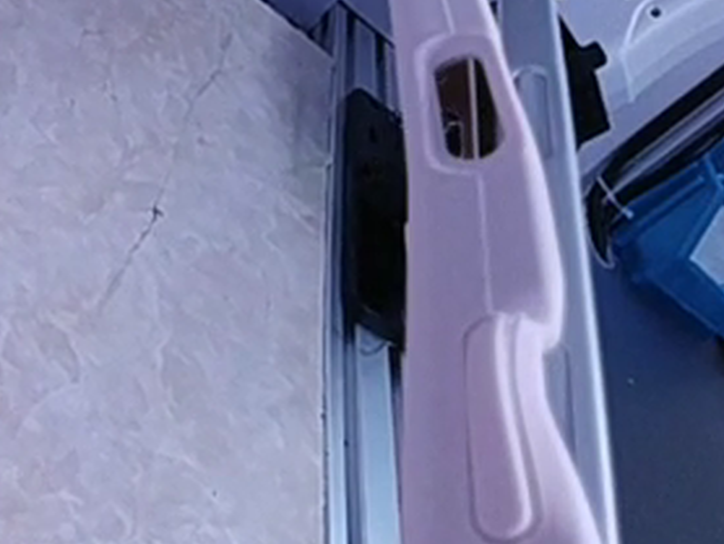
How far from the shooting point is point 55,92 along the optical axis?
1.251 feet

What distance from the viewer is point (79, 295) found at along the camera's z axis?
1.081 ft

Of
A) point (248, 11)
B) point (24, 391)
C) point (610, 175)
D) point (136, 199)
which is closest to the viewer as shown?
point (24, 391)

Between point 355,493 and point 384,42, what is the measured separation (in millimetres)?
415

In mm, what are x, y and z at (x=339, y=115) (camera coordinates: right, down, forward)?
(-14, -96, 566)

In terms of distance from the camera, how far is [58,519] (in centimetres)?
26.9

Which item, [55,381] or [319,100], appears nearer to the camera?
[55,381]

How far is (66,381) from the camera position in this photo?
0.304 metres

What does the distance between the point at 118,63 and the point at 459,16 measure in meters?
0.360

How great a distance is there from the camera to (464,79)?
89 millimetres

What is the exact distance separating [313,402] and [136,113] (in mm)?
155

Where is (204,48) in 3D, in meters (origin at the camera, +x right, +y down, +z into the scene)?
(-0.089, -0.121, 0.495)

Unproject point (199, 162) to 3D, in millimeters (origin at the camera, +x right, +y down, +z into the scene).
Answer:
(-78, -51, 432)

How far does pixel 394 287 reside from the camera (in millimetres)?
475

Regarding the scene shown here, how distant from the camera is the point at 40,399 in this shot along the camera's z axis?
0.291 metres

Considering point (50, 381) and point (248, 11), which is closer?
point (50, 381)

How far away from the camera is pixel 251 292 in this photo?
0.406m

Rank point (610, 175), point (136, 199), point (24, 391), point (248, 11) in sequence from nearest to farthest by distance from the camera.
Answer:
1. point (24, 391)
2. point (136, 199)
3. point (248, 11)
4. point (610, 175)

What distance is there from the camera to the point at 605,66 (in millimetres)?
438

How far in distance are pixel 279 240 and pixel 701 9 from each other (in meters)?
0.246

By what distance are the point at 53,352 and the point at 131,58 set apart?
185 millimetres

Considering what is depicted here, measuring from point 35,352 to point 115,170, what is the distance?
0.110m
